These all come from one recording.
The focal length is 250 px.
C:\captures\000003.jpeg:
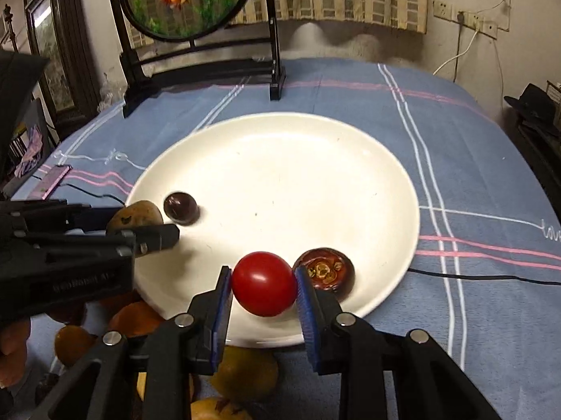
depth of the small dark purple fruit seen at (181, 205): 20 centimetres
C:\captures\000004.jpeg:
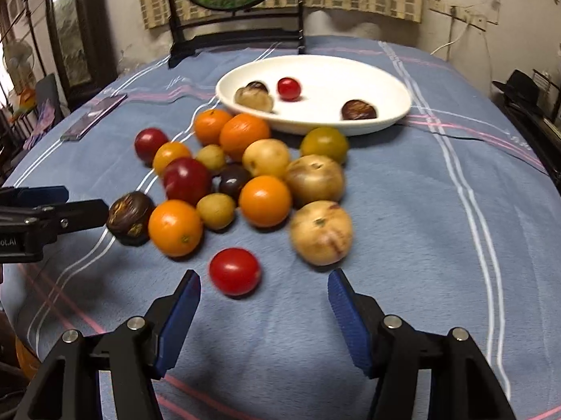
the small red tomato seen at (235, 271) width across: 3 centimetres
